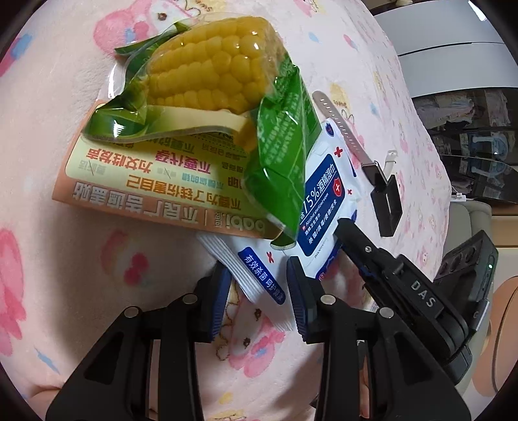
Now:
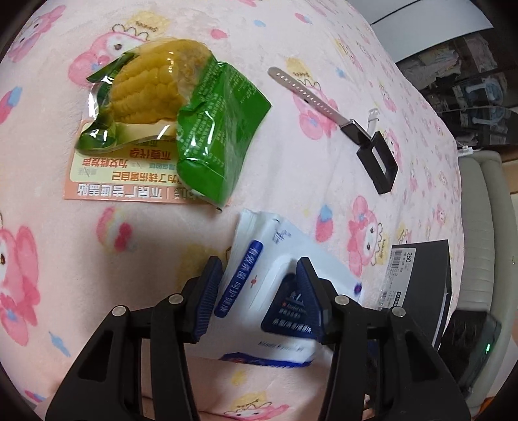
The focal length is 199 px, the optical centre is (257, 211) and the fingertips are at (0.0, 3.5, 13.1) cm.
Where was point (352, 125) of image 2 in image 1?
[375, 166]
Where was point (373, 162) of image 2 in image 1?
[384, 207]
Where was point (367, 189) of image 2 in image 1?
[372, 231]
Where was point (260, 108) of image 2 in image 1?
[315, 129]
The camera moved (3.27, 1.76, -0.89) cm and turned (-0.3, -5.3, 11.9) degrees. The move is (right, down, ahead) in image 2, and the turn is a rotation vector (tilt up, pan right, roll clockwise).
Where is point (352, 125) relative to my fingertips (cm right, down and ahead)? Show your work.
Same point in image 1: (375, 166)
Lens distortion: too large to triangulate
Depth by eye ≈ 20.2 cm
Right of the camera ≈ 11.3 cm
Down from the camera ≈ -10.3 cm
From the fingertips = (right, down, depth) − fingertips = (11.3, -10.3, 20.2) − (0.0, 3.5, 13.1) = (11.3, -13.8, 7.1) cm
Would closing now pinch that exact spot? no
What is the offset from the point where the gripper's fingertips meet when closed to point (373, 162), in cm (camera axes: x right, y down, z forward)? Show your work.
Same point in image 1: (384, 207)
Lens distortion: too large to triangulate
Depth by eye ≈ 21.6 cm
Right of the camera ≈ 14.6 cm
Down from the camera ≈ -6.1 cm
From the fingertips = (right, down, depth) − fingertips = (14.6, -6.1, 21.6) − (0.0, 3.5, 13.1) = (14.6, -9.6, 8.5) cm
Would closing now pinch that exact spot? no
